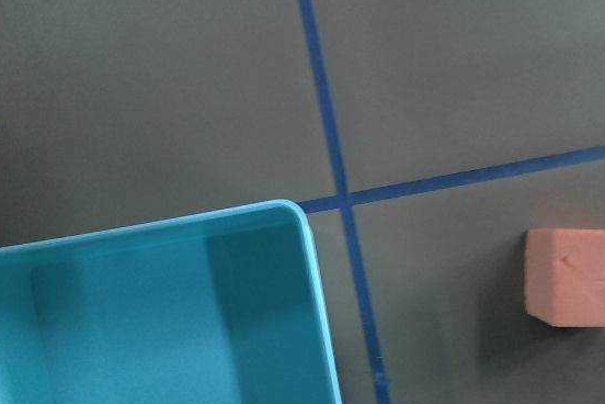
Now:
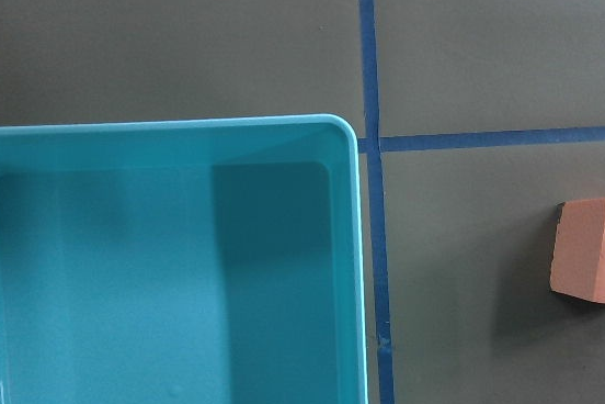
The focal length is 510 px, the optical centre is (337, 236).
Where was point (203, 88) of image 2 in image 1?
[191, 173]
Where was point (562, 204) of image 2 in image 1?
[526, 232]
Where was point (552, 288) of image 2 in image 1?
[527, 311]
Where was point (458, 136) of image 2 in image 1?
[421, 182]
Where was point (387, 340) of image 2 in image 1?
[381, 374]
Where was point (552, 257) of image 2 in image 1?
[525, 281]
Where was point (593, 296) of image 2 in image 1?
[555, 322]
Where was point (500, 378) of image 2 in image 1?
[491, 399]
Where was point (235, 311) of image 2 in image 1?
[242, 363]
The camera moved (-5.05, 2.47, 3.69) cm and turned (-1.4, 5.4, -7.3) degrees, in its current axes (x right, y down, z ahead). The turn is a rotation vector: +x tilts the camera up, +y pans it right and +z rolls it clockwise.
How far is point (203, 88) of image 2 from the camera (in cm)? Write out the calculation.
Same point in image 1: (191, 173)
Lens distortion: small
Corrected for the turn = (191, 173) rotated by (1.4, -5.4, 7.3) degrees = (147, 136)
Shift in x = 147 - 203 = -56 px
Pixels from centre = 147 - 337 = -190 px
Depth = (focal length · move right - pixels from centre · move ahead) / shift = (510 · (-5.05) - (-190) · 3.69) / (-56) = (-2575.5 - (-701.1)) / (-56) = -1874.4 / (-56) = 33.5 cm
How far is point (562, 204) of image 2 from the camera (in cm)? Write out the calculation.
Same point in image 1: (526, 232)
Lens distortion: small
Corrected for the turn = (526, 232) rotated by (1.4, -5.4, 7.3) degrees = (473, 240)
Shift in x = 473 - 562 = -89 px
Pixels from centre = 473 - 337 = 136 px
Depth = (focal length · move right - pixels from centre · move ahead) / shift = (510 · (-5.05) - 136 · 3.69) / (-89) = (-2575.5 - 501.84) / (-89) = -3077.34 / (-89) = 34.6 cm
